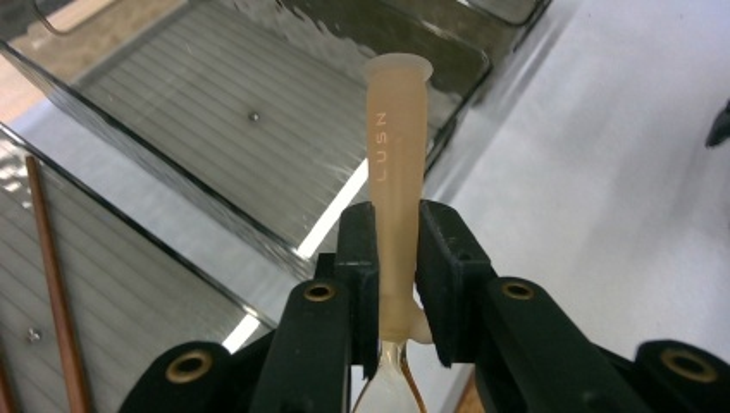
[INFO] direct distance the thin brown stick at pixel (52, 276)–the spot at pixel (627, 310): 0.35 metres
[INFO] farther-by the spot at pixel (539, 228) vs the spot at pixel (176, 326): 0.04 metres
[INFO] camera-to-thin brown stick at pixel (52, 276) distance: 0.21 metres
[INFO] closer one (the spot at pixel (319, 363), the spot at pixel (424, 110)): the spot at pixel (319, 363)
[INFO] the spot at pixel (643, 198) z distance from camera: 0.27 metres
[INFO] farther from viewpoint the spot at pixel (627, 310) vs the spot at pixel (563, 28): the spot at pixel (563, 28)
